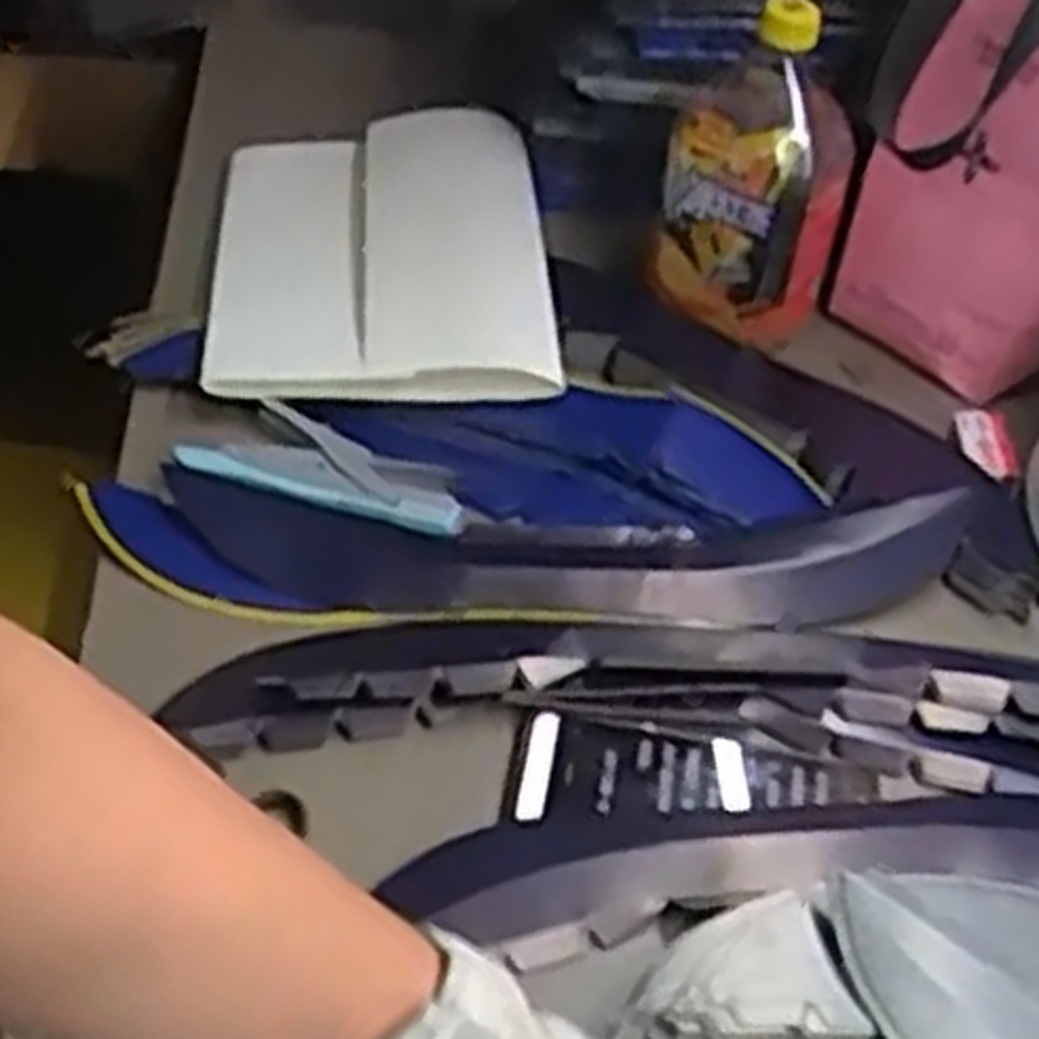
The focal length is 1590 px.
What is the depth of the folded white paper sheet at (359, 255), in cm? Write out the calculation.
Edge pixels: (210, 274), (550, 274)
True size: about 20.6 cm
Size in the image = 550 - 210 = 340 px
Distance = focal length * true size / size in the image = 1590 * 20.6 / 340 = 96.3 cm
